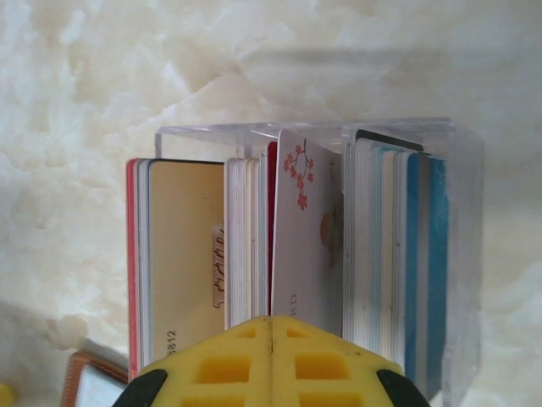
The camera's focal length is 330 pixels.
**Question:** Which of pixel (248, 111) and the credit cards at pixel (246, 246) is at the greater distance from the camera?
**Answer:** The more distant is pixel (248, 111).

